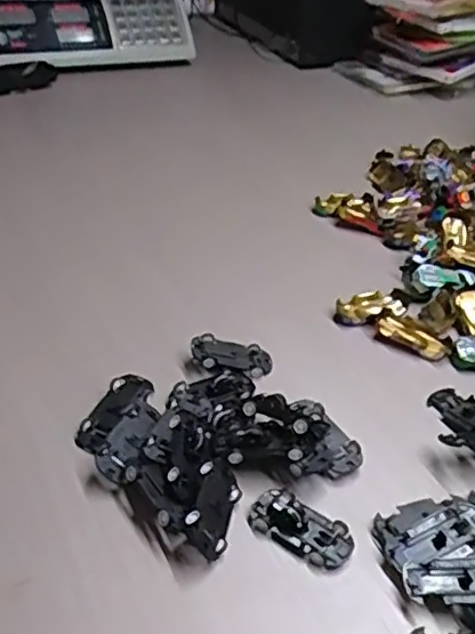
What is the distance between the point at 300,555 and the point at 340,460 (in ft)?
0.256

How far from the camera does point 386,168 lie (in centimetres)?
83.0

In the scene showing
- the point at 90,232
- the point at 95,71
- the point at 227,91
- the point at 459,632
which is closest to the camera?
the point at 459,632

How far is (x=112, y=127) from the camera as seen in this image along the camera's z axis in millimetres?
1170

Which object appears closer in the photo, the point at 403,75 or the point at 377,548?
the point at 377,548

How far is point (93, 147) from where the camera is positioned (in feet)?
3.788

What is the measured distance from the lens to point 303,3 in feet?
3.823

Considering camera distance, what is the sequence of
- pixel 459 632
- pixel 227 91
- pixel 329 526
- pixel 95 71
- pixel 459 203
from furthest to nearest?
pixel 227 91 > pixel 95 71 > pixel 459 203 > pixel 329 526 > pixel 459 632

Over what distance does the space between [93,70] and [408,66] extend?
1.635 ft

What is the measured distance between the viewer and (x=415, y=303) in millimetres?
608

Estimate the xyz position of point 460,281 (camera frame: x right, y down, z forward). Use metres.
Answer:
(0.206, -0.032, 0.632)

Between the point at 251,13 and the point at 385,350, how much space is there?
0.920 m

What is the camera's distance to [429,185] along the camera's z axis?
0.772 m

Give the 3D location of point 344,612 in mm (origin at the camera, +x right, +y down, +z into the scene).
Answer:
(59, 163, 367)

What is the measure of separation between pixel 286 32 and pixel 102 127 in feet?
1.183

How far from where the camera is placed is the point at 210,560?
38.7 cm

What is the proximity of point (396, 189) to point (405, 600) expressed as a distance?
1.732 ft

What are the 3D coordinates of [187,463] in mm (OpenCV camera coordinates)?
(-31, 92, 423)

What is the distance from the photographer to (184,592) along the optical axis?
1.225ft

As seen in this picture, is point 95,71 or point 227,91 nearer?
point 95,71

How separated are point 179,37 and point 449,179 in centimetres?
57.5

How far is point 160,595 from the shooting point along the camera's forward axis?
14.72 inches

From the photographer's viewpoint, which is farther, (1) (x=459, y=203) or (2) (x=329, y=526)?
(1) (x=459, y=203)
